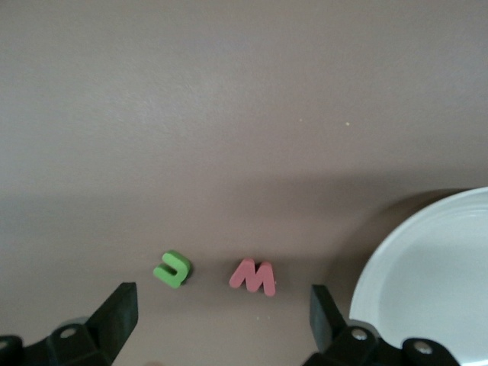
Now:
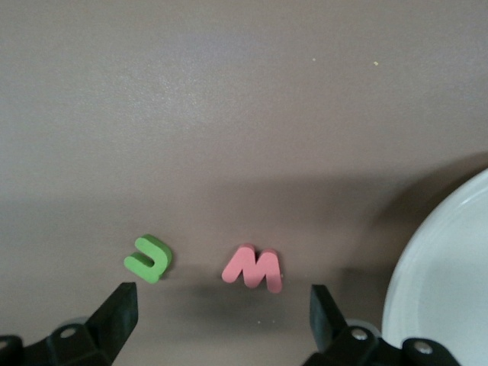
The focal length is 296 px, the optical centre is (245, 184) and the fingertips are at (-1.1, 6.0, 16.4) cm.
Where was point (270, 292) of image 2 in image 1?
[266, 295]
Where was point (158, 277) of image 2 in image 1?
[180, 283]
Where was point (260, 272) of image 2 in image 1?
[258, 280]
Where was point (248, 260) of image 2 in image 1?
[249, 271]
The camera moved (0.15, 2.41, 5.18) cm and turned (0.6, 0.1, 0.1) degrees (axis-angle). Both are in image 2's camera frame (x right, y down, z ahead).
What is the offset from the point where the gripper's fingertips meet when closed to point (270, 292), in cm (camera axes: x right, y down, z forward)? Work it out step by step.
Same point in image 1: (266, 295)
Lens distortion: small
With the camera's turn undone = (266, 295) rotated by (-0.6, -0.1, -0.1) degrees = (266, 298)
Shift in y = 298 - 292 = 6 px, too small to triangulate
Depth by eye ≈ 18.3 cm
Right of the camera = (x - centre x) × depth / focal length = (270 - 245) × 18.3 / 296 = 1.5 cm
Down from the camera = (y - centre y) × depth / focal length = (292 - 184) × 18.3 / 296 = 6.7 cm
Offset = (right, down, depth) - fingertips = (1.5, 6.7, 18.3) - (-1.1, 6.0, 16.4) = (2.6, 0.7, 1.9) cm
Between the fingers? no
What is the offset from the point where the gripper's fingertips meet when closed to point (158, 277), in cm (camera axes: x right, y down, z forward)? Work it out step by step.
Same point in image 1: (180, 283)
Lens distortion: small
With the camera's turn undone = (180, 283) rotated by (-0.6, -0.1, -0.1) degrees = (179, 287)
Shift in x = 179 - 158 = 21 px
Pixels from centre = 179 - 245 = -66 px
Depth = (focal length × move right - pixels from centre × move ahead) / shift = (296 × 0.15 - (-66) × 5.18) / 21 = (44.4 - (-341.88)) / 21 = 386.28 / 21 = 18.4 cm
Right of the camera = (x - centre x) × depth / focal length = (158 - 245) × 18.4 / 296 = -5.4 cm
Down from the camera = (y - centre y) × depth / focal length = (277 - 184) × 18.4 / 296 = 5.8 cm
Offset = (right, down, depth) - fingertips = (-5.4, 5.8, 18.4) - (-1.1, 6.0, 16.4) = (-4.3, -0.2, 2.0) cm
Between the fingers? no
